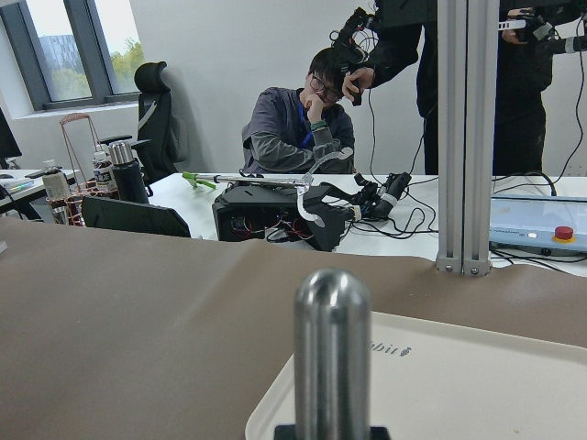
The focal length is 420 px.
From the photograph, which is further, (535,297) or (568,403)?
(535,297)

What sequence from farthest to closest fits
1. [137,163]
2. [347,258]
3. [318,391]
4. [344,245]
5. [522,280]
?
1. [137,163]
2. [344,245]
3. [347,258]
4. [522,280]
5. [318,391]

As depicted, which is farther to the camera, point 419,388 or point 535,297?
point 535,297

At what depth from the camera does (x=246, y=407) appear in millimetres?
426

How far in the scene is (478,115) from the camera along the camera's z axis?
1.634ft

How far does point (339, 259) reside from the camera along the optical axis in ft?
2.224

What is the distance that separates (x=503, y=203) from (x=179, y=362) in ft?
2.583

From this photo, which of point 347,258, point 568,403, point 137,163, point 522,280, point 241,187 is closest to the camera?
point 568,403

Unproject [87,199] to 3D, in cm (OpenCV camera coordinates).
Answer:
(-51.5, -4.8, 105.5)

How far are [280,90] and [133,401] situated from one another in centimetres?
157.6

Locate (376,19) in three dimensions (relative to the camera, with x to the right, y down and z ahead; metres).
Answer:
(0.221, -0.539, 1.147)

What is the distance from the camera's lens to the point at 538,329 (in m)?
0.469

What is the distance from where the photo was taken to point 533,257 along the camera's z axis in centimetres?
79.8

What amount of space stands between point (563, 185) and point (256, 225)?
790 mm

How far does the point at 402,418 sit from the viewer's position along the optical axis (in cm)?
38.8

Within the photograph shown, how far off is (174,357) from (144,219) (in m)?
0.491

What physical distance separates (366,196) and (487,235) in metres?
0.519

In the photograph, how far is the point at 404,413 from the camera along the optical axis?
392 mm

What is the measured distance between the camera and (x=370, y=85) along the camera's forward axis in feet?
4.633

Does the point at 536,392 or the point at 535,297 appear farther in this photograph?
the point at 535,297

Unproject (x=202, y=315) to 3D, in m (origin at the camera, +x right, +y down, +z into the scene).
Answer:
(-0.128, 0.134, 0.586)

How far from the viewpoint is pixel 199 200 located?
4.512 feet

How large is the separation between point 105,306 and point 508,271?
58.3cm
